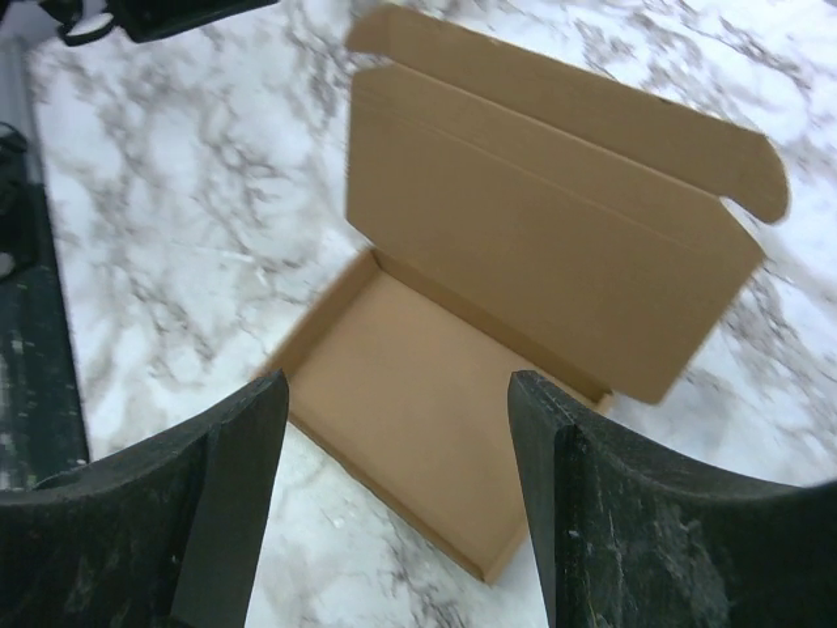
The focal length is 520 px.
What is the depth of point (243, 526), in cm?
10.9
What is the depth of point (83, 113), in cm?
57.3
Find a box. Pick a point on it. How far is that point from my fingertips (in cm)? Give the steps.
Where the fingertips would meet: pixel (397, 379), depth ≈ 14.9 cm
Box: pixel (536, 203), depth ≈ 27.5 cm
Ahead = object depth - fingertip depth = 27.5 - 14.9 = 12.6 cm
Right of the fingertips ≈ 6.9 cm
Down from the fingertips ≈ -7.9 cm
Distance = √(ahead² + right² + down²) = √(12.6² + 6.9² + (-7.9)²) = 16.4 cm
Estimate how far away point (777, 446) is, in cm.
30.3
